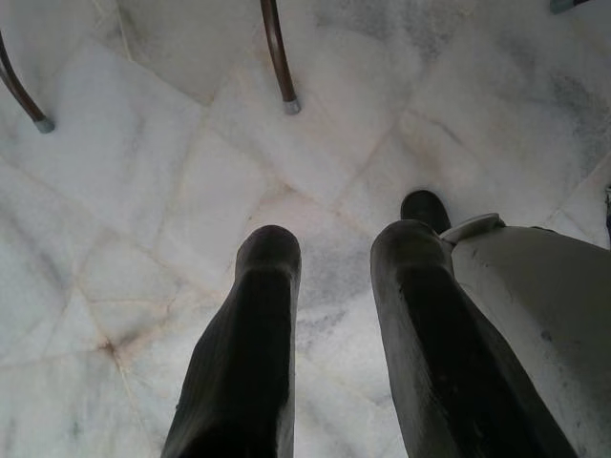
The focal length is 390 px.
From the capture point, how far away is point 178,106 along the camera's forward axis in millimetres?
628

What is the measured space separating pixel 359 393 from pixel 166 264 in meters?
0.393

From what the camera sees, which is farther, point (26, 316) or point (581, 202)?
point (26, 316)

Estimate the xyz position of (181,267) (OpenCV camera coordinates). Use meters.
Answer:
(-0.218, 0.068, 0.666)

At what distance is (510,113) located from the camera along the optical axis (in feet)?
1.863

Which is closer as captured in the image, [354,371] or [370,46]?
[370,46]

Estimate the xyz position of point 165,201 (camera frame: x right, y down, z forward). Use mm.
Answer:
(-242, -44, 655)

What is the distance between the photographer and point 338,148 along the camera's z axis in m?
0.597

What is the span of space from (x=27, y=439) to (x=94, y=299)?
0.359 meters

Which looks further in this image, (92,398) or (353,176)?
(92,398)

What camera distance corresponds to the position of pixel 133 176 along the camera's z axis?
658 millimetres

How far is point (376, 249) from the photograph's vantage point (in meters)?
0.095

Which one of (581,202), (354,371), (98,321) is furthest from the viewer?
(98,321)

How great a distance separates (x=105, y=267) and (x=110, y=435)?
336 mm

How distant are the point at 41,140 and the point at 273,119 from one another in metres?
0.420

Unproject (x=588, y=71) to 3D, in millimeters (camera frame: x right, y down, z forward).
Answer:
(393, -221, 544)

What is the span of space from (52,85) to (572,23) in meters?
0.815

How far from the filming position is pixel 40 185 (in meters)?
0.691

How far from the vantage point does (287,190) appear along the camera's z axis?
0.619 m

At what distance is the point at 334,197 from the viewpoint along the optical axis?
60.9 cm

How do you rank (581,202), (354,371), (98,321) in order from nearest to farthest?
(581,202)
(354,371)
(98,321)

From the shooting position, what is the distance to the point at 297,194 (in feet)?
2.028

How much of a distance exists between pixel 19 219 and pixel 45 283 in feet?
0.414
